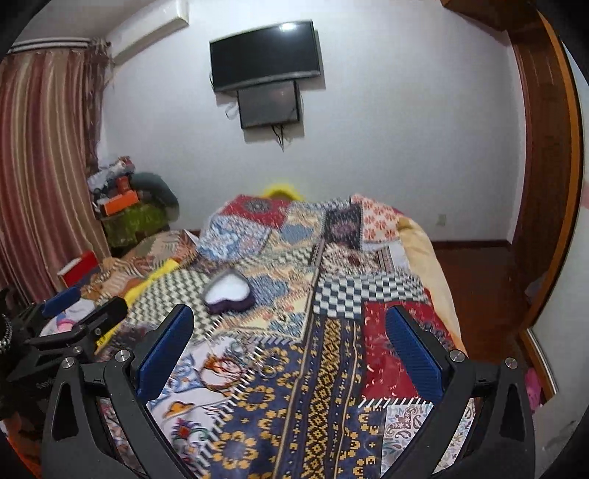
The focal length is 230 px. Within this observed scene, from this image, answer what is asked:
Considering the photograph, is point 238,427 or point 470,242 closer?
point 238,427

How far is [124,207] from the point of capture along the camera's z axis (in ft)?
4.449

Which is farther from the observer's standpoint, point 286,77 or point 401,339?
point 286,77

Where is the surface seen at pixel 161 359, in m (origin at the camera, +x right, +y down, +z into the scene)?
(-0.052, 0.048, 0.076)

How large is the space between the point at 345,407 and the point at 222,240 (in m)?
0.618

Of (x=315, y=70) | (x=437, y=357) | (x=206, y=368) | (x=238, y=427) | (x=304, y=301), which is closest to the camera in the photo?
(x=437, y=357)

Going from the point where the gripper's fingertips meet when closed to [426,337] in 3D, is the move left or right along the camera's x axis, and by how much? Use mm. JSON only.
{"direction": "right", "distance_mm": 62}

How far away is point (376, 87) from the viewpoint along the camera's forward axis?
1.146 metres

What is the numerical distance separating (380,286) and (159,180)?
1760 millimetres

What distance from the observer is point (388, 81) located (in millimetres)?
1107

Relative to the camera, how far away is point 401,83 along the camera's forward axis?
3.571ft

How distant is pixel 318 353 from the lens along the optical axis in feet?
0.917

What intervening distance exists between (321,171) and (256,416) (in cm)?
150.2

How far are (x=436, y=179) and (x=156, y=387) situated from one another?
179.1 centimetres

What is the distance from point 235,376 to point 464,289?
5.113 feet

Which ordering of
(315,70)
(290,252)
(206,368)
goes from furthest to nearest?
(315,70), (290,252), (206,368)

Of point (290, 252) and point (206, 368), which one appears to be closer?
point (206, 368)

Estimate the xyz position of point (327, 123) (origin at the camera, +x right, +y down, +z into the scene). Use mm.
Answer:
(266, -790, 1331)

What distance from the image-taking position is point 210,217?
828 mm

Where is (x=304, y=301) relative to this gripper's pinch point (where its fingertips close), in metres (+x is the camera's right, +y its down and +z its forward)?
(0.030, 0.064, 0.257)

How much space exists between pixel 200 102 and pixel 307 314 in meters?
1.685

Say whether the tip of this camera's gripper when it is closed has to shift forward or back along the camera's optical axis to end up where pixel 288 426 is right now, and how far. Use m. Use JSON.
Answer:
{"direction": "forward", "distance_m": 0.040}

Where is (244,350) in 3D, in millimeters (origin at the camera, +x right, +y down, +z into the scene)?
(-60, 151, 293)

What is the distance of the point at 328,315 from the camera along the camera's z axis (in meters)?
0.366

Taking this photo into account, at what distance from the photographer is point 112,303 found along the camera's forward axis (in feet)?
0.418

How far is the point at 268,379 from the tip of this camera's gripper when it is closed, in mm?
172

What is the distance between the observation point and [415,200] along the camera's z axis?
1.459 meters
